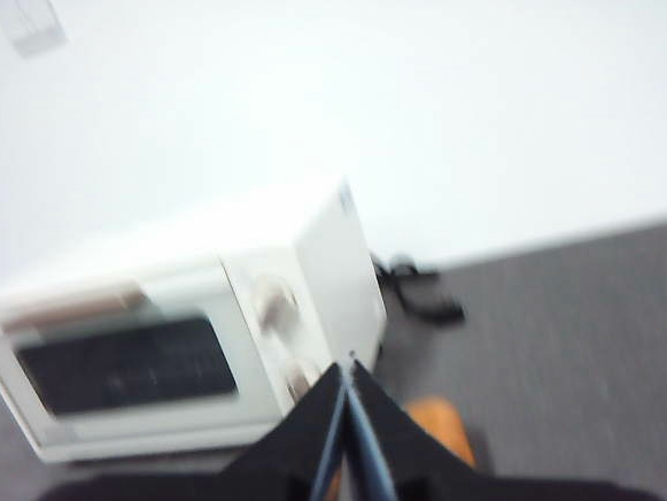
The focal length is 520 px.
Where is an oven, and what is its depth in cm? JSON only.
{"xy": [193, 346], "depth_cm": 45.8}
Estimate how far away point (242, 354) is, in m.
0.450
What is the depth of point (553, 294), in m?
0.633
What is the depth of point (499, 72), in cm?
69.4
